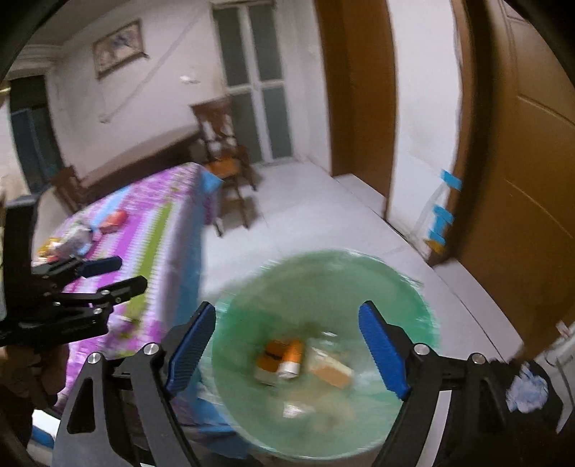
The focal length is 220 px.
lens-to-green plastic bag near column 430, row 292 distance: green plastic bag not visible
tablecloth (x, y): column 144, row 234
the surface at column 309, row 65 → the surface at column 309, row 212 length: 1.524 m
